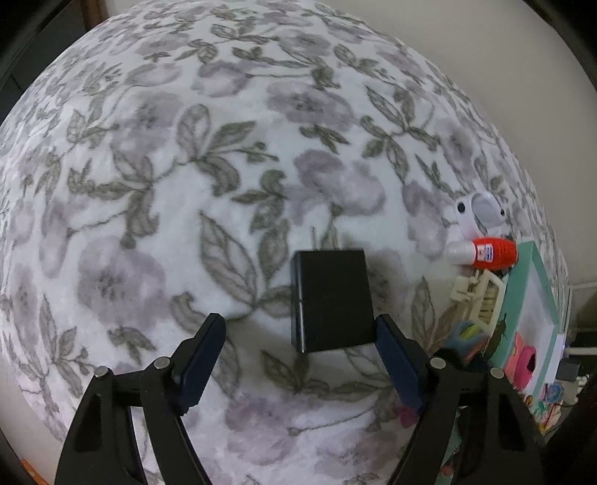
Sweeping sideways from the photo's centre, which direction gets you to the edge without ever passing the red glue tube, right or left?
Left.

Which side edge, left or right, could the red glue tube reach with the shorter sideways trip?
Right.

